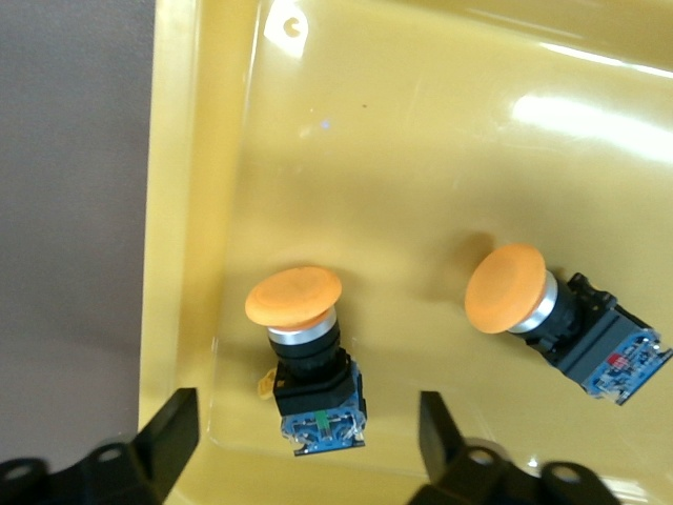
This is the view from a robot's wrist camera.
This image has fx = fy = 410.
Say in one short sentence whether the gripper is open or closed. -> The gripper is open.
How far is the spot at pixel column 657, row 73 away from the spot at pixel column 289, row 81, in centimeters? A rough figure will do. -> 14 cm
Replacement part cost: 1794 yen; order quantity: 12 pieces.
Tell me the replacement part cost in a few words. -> 1794 yen
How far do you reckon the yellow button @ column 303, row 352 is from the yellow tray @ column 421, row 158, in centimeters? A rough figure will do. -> 9 cm
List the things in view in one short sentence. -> Two push buttons with orange caps sit in a yellow tray on a grey surface, with two black gripper fingers at the bottom edge.
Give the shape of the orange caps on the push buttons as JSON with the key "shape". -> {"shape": "round, mushroom-like"}
